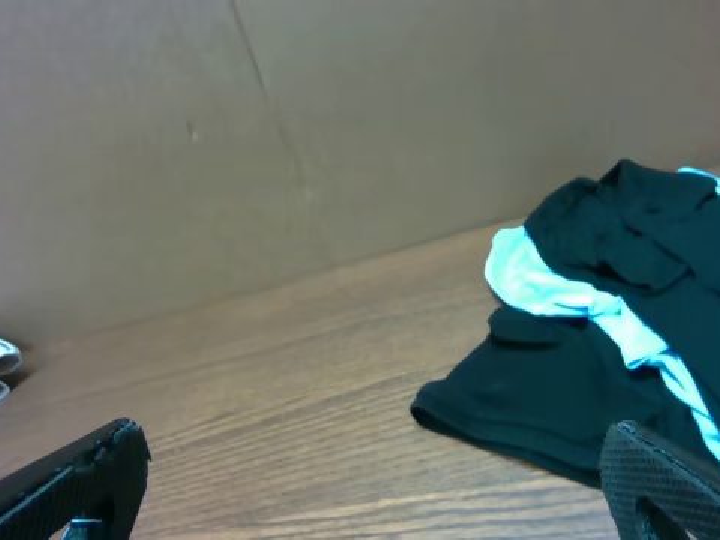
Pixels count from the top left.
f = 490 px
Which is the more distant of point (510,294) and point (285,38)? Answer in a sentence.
Point (285,38) is more distant.
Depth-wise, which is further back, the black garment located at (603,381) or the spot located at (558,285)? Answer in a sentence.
The more distant is the spot located at (558,285).
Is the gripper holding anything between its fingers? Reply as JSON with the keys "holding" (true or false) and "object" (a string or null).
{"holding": false, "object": null}
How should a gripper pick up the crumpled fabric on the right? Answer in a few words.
Pinch a raised fold and lift gently
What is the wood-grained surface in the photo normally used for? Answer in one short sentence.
It is normally used as a flat surface for putting things on.
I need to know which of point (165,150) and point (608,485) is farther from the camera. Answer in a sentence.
Point (165,150) is more distant.
